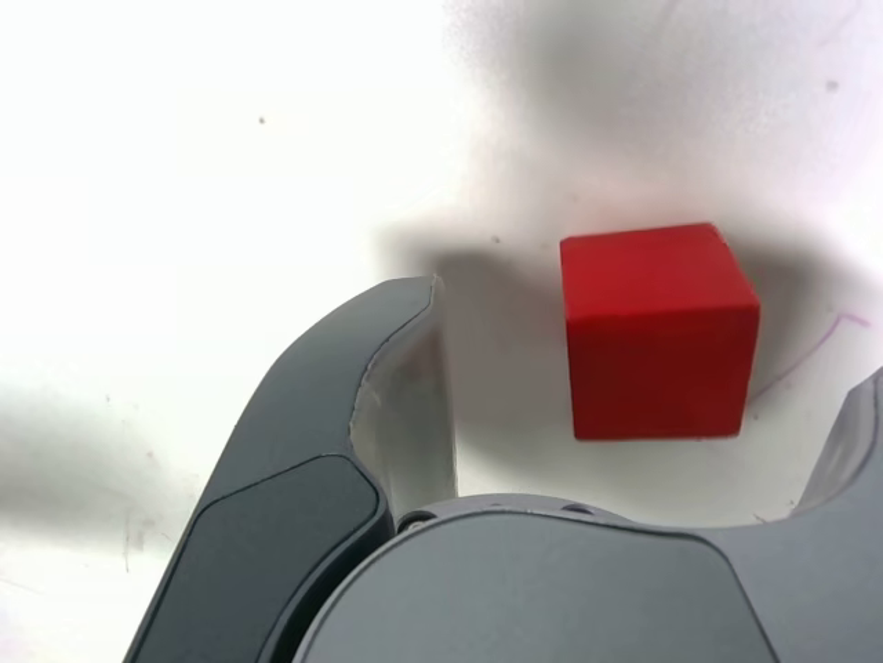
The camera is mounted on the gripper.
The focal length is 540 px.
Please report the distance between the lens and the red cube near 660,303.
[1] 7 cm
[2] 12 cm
2
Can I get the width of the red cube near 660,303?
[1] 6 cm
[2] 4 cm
2
